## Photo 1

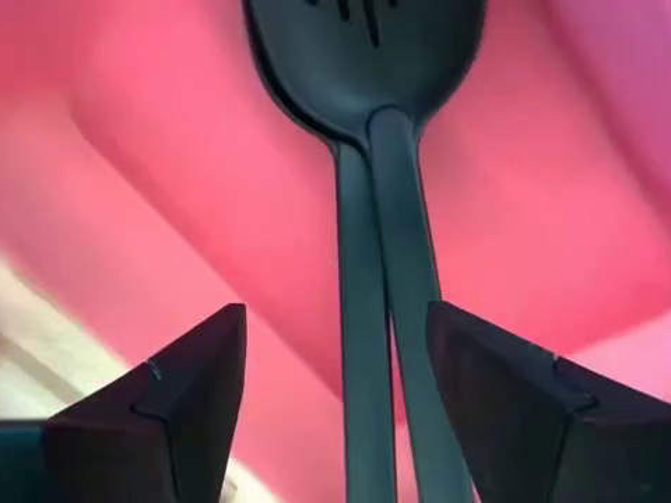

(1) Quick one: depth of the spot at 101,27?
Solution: around 0.169 m
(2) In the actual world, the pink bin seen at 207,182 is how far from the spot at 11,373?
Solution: around 0.200 m
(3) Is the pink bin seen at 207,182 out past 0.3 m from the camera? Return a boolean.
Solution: false
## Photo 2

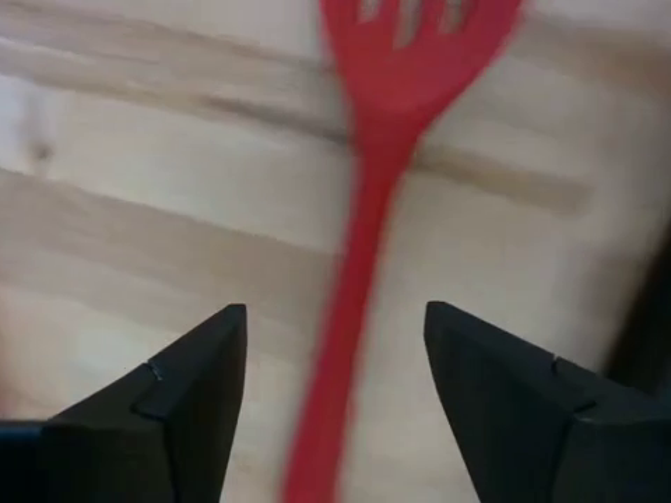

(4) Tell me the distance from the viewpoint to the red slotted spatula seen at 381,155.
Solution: around 0.143 m
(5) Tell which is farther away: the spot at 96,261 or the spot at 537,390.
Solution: the spot at 96,261
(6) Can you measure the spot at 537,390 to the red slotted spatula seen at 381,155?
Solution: around 0.090 m
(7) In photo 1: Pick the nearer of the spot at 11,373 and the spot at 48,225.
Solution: the spot at 48,225
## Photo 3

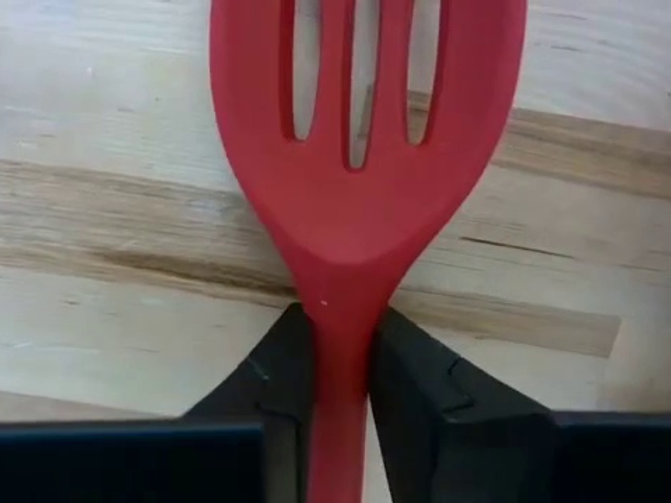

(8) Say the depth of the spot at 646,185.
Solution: around 0.107 m
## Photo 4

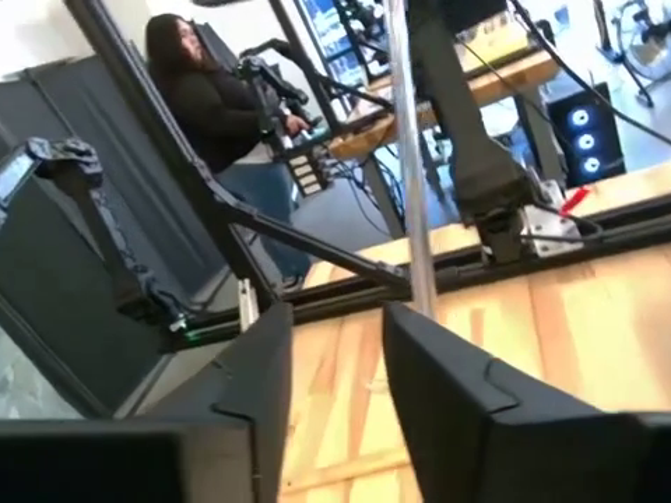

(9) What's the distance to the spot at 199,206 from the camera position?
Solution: around 0.634 m
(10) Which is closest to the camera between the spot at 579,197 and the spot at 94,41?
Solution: the spot at 94,41
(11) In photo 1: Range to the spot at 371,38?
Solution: around 0.152 m
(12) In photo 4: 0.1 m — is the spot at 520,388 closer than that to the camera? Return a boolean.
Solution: true
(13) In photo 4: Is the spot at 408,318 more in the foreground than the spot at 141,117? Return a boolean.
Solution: true
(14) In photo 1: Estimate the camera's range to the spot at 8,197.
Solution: around 0.215 m
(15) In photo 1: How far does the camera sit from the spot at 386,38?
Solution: around 0.153 m
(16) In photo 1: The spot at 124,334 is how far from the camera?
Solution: around 0.248 m
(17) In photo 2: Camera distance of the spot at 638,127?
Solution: around 0.143 m
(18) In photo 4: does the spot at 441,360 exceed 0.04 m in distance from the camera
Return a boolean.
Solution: true
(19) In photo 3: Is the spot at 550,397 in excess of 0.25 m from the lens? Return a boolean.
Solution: false
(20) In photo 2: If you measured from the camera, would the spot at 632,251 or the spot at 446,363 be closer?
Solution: the spot at 446,363
